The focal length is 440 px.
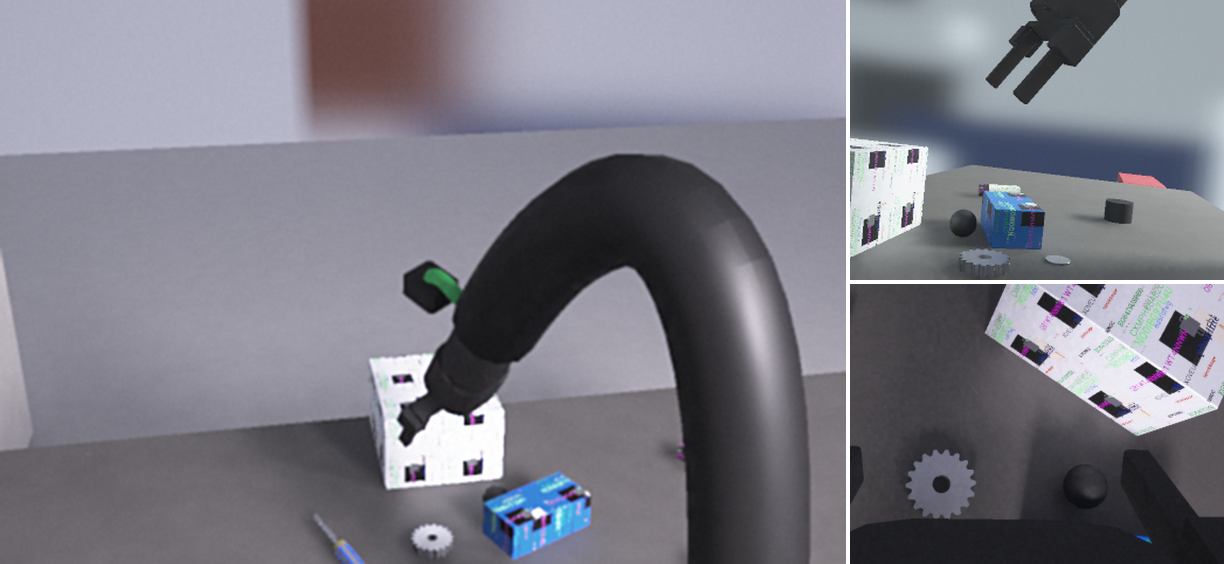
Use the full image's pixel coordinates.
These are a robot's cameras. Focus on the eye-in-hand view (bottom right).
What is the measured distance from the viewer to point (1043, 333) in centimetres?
27.3

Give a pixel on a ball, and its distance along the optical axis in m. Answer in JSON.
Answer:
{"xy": [1085, 487], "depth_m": 0.285}

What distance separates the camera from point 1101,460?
322 millimetres

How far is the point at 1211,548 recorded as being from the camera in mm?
92

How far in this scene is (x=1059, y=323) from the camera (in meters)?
0.255

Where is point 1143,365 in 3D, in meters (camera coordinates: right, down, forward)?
(0.059, -0.033, 0.249)

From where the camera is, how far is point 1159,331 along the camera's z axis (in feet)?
0.818

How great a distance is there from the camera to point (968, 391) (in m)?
0.304

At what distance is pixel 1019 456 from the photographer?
30.5 centimetres

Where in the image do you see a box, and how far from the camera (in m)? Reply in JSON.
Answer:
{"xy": [1145, 284], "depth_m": 0.253}

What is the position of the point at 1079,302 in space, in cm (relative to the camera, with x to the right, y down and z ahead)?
(2.3, -6.6, 23.9)

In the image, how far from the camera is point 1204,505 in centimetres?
33.8

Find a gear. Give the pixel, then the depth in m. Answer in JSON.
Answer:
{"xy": [955, 485], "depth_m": 0.279}
